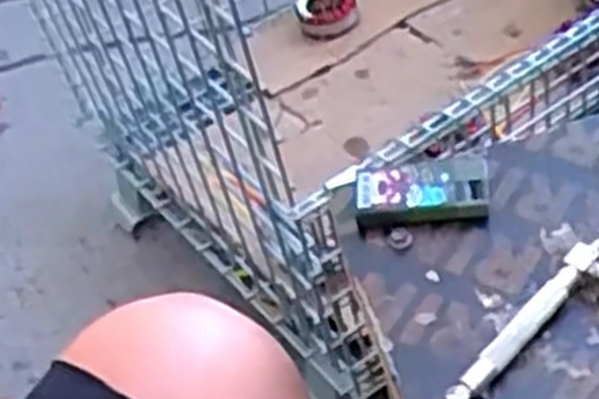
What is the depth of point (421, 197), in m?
0.489
